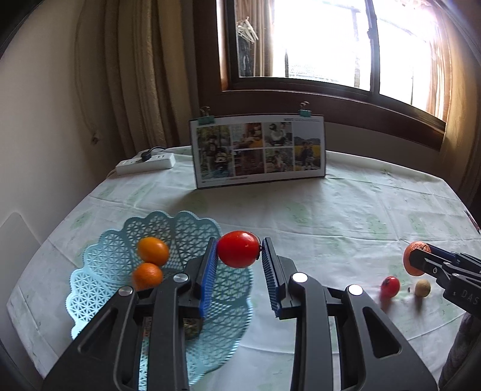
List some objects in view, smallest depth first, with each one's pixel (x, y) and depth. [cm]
- red cherry tomato: [237, 249]; 10.8 cm
- orange fruit: [146, 275]; 17.4 cm
- blue plastic basket: [109, 263]; 19.4 cm
- orange fruit: [153, 250]; 20.1 cm
- binder clip: [206, 118]; 34.0 cm
- binder clip: [303, 112]; 35.2 cm
- white power strip: [166, 161]; 46.6 cm

